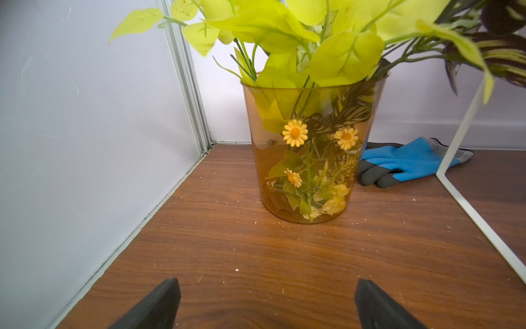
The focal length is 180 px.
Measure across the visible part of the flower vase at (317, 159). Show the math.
True size ≈ 16.2 cm
Endpoints: (314, 87), (321, 222)
Size in the image = √((321 − 314)² + (222 − 87)²) = 135 px
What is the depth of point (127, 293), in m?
0.205
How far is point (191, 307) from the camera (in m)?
0.187
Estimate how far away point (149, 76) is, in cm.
35.7
